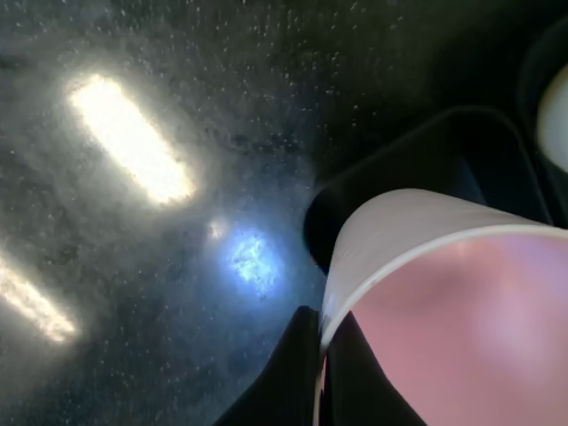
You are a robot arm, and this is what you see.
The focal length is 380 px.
1. In three-dimensional space, how far apart are pixel (x=135, y=120) and pixel (x=492, y=116)? No need to be exact. Tell me briefly.
About 16 cm, straight-line.
2. Which of pixel (x=547, y=101) and pixel (x=553, y=350) is at the greater distance from the camera? Tell me briefly.
That's pixel (x=547, y=101).
3. Distance from camera: which is greater, pixel (x=135, y=120) or pixel (x=276, y=283)? Tell me briefly.
Probably pixel (x=276, y=283).
4. Pixel (x=170, y=314) is how far from pixel (x=276, y=283)? No need to be exact. Tell me briefly.
Approximately 6 cm.
